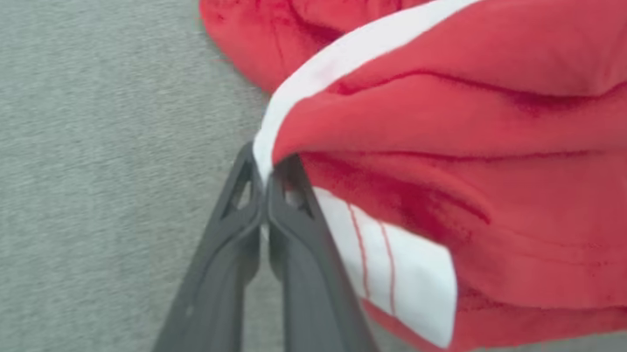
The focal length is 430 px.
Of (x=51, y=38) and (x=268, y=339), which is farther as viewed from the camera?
(x=51, y=38)

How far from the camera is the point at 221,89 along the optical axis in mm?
170

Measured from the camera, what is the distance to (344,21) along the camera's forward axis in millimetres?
159

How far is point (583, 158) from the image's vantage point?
14.4cm

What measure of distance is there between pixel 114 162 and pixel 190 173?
0.029 metres

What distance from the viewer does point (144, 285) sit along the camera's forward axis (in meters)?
0.141

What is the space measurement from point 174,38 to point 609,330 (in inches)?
7.42

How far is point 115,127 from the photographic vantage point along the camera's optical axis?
160mm

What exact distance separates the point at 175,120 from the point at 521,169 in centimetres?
12.0

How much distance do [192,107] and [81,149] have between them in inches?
1.78

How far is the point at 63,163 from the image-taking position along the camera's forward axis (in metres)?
0.152

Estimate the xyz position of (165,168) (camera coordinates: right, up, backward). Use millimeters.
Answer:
(-55, 3, -155)

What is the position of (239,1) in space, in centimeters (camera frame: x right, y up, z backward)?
(-3.1, 7.2, -16.7)

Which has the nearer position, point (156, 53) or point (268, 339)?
point (268, 339)

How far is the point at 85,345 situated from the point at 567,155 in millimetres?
160

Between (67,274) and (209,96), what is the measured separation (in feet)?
0.268

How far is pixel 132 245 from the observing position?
14.4 cm

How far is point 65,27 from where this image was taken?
0.587 feet

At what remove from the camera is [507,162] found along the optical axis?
0.135m

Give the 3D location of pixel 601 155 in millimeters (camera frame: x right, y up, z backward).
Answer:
(90, 7, -145)

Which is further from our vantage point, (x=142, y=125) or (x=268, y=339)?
(x=142, y=125)
